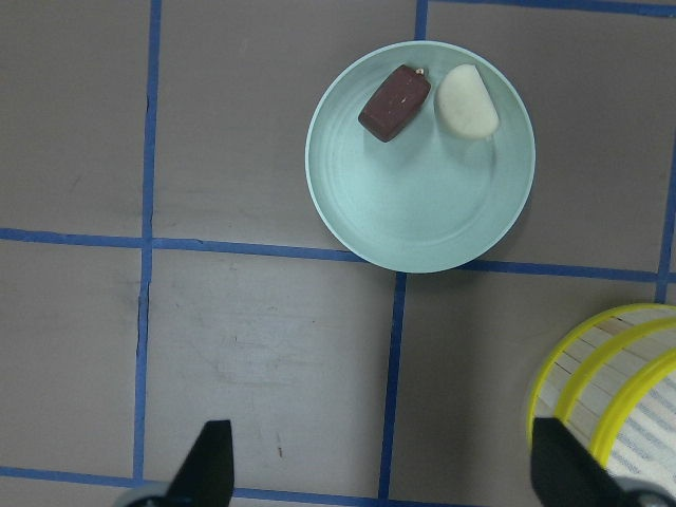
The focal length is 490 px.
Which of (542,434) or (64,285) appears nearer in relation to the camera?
(542,434)

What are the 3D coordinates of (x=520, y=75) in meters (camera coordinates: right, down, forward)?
(0.161, -0.161, 0.443)

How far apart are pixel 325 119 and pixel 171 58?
0.510ft

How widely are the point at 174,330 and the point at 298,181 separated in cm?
18.6

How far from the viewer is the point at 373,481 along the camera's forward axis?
47.5cm

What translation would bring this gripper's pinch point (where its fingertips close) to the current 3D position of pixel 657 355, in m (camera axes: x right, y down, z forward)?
(0.224, 0.018, 0.204)

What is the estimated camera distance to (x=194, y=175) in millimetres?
458

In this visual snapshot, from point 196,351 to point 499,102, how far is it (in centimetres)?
36.2

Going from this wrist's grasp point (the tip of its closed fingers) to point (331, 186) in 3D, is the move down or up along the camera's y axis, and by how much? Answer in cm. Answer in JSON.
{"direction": "up", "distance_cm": 11.9}

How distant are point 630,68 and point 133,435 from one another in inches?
22.86

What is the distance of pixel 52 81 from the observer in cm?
45.4

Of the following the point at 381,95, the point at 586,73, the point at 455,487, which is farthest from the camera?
the point at 455,487

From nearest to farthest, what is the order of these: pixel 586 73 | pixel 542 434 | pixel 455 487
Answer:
pixel 542 434
pixel 586 73
pixel 455 487

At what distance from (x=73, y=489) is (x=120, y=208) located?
284mm

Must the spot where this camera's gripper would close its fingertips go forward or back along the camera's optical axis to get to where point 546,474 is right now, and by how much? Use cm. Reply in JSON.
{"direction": "back", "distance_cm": 2.5}

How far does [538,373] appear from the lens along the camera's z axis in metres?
0.464

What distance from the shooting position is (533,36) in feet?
1.444

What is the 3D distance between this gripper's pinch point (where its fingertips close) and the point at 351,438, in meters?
0.335

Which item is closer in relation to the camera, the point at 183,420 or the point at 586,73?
the point at 586,73

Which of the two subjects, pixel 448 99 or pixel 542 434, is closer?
pixel 542 434

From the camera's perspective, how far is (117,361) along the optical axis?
47.3 centimetres

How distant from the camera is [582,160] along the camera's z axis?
447mm

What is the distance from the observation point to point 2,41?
452mm

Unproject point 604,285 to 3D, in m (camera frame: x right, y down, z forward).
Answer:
(0.245, 0.031, 0.456)

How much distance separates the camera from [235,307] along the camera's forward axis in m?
0.466

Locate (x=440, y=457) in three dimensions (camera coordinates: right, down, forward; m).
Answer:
(0.095, 0.198, 0.472)

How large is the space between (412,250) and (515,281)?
4.04 inches
